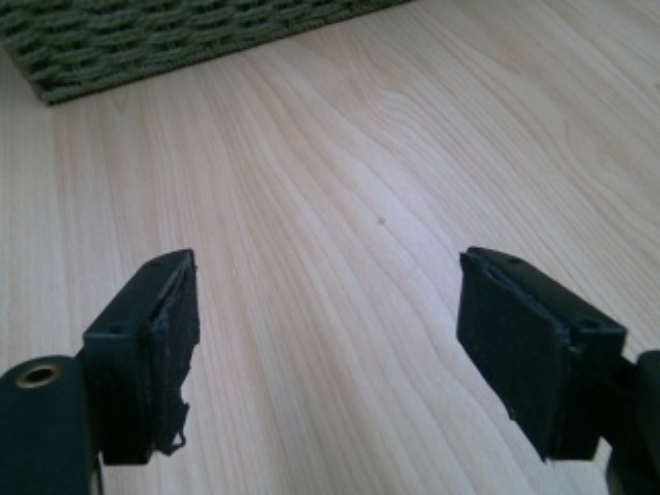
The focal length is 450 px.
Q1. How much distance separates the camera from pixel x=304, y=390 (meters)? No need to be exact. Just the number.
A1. 0.18

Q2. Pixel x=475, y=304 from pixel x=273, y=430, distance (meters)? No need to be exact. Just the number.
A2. 0.11

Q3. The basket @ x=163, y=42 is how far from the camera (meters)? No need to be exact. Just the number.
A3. 0.26

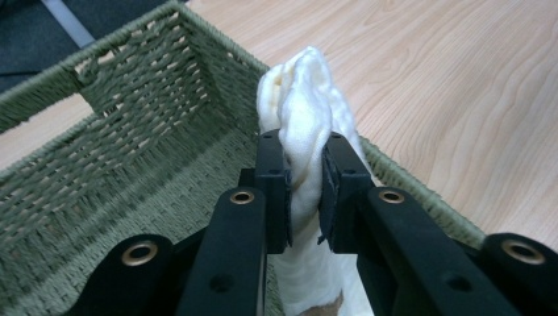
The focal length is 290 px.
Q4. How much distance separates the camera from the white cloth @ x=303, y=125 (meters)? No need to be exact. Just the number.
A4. 0.10

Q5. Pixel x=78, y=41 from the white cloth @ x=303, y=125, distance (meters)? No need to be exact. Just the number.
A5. 1.50

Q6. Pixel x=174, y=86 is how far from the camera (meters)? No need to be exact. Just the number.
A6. 0.24

